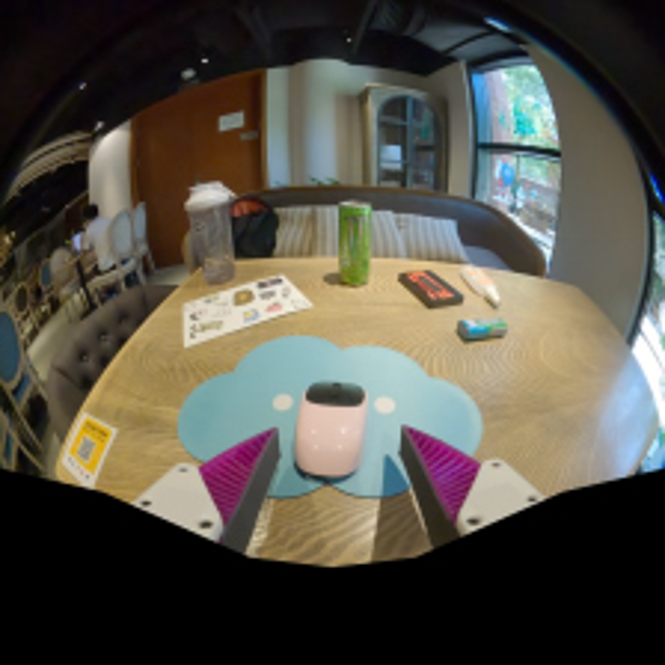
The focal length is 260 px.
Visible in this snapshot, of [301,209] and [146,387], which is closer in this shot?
[146,387]

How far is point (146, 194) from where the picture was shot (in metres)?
2.306

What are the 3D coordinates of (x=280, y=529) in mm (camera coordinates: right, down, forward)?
(-40, 152, 152)

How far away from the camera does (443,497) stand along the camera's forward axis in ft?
0.248

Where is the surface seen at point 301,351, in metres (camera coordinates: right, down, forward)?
(-0.040, 0.025, 0.324)

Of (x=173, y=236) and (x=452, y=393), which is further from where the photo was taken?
(x=173, y=236)

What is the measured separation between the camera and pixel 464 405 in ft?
0.798

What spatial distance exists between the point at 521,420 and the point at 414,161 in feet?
8.514

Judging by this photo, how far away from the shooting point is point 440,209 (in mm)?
1279

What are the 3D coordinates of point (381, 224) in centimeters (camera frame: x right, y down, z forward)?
(24.3, -53.9, 121.0)

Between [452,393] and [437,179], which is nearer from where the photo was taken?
[452,393]

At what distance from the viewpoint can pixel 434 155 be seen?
2108mm

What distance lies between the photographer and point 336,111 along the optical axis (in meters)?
1.982

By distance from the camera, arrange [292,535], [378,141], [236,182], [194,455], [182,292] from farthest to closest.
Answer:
1. [236,182]
2. [378,141]
3. [182,292]
4. [194,455]
5. [292,535]

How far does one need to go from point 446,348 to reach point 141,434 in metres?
0.394

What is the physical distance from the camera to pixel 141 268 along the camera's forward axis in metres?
2.234

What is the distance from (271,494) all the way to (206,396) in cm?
14.0

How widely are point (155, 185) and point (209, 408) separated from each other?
11.486 ft

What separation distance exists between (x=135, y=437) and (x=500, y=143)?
2520 millimetres

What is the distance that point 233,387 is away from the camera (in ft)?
0.904

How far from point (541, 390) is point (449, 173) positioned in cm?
260.6

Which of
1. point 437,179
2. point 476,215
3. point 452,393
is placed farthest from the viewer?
point 437,179

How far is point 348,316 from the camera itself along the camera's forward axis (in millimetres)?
393
